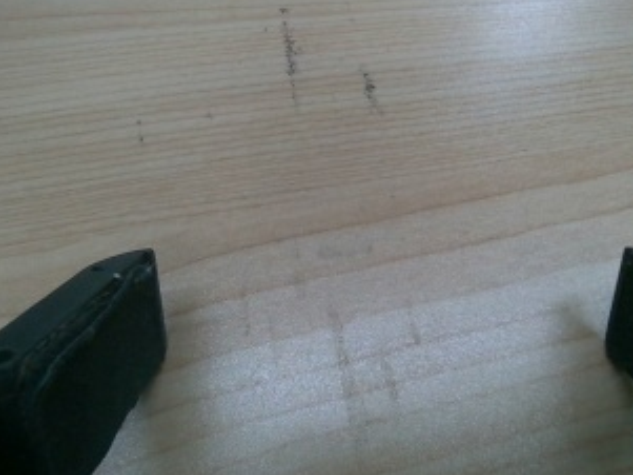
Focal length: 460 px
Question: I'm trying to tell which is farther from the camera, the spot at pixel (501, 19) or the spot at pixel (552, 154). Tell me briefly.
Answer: It would be the spot at pixel (501, 19).

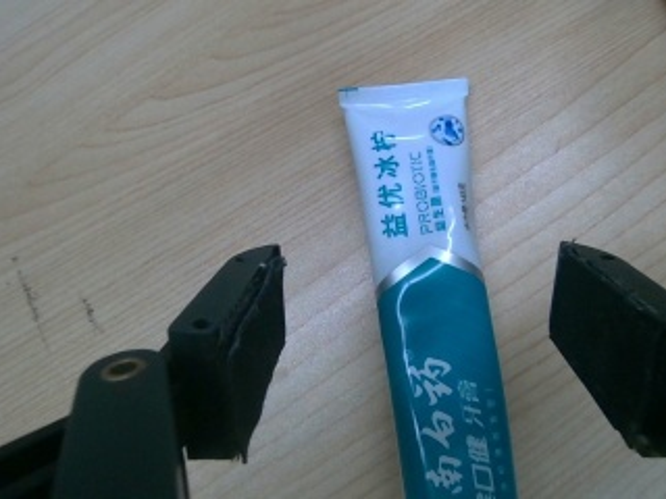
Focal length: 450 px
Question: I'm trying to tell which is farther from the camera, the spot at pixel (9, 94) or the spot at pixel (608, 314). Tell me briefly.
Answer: It would be the spot at pixel (9, 94).

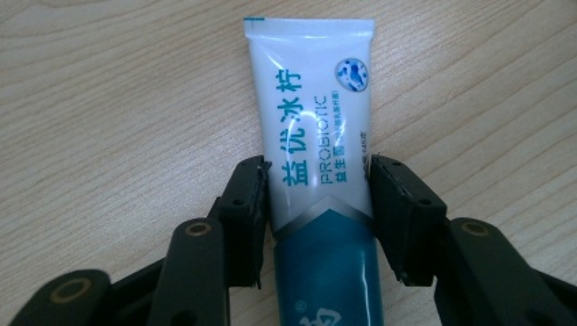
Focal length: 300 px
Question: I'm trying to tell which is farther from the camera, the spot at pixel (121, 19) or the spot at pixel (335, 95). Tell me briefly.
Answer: It would be the spot at pixel (121, 19).

